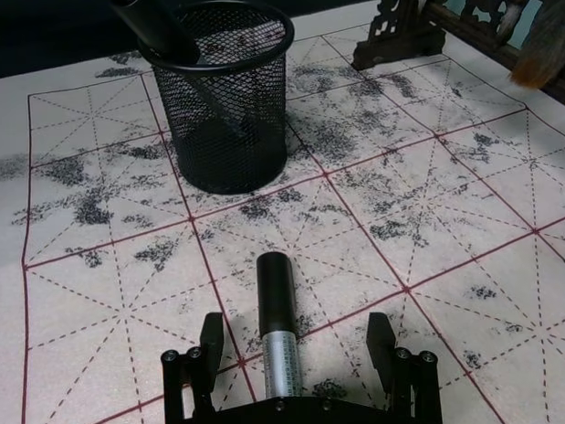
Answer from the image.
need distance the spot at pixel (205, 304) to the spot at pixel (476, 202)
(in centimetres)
approximately 19.0 cm

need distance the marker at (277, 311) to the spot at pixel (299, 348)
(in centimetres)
approximately 2.4 cm

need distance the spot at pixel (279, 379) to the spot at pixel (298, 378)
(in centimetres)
approximately 1.0 cm

